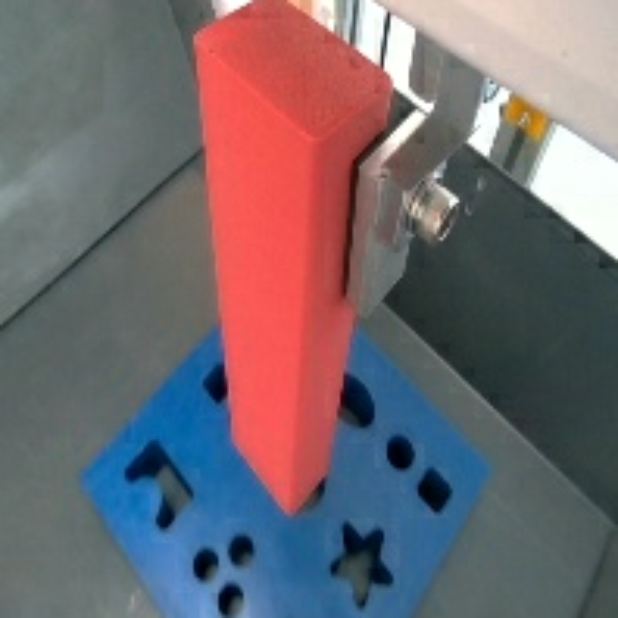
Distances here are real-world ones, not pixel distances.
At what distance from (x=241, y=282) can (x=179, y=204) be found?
0.424 meters

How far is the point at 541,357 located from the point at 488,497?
0.102m

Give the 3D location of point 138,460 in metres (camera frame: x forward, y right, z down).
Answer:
(0.380, -0.135, 0.090)

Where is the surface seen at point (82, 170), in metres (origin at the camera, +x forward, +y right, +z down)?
(0.506, -0.240, -0.111)

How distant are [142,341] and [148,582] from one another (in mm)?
188

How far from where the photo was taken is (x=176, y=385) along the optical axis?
401mm

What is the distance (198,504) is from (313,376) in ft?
0.782

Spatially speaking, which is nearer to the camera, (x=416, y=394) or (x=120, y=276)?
(x=416, y=394)

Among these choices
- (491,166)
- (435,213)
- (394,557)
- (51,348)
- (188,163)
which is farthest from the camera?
(188,163)

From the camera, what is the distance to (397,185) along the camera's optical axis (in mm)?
105

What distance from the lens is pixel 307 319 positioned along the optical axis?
138 mm

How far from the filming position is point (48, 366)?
0.456 m

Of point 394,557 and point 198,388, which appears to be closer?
point 394,557

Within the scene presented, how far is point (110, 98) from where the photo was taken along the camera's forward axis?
20.51 inches

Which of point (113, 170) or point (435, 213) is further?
point (113, 170)

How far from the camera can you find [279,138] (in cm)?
10.7

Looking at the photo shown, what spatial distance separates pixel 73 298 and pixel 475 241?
0.392 meters

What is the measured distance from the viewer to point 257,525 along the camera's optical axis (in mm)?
358

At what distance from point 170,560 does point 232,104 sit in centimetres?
29.9

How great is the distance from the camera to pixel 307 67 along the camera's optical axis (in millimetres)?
110

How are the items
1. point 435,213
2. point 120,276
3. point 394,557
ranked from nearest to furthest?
point 435,213
point 394,557
point 120,276

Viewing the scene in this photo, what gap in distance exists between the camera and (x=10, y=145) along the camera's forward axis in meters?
0.468

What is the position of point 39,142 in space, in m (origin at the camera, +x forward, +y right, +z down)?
(0.483, -0.274, -0.127)
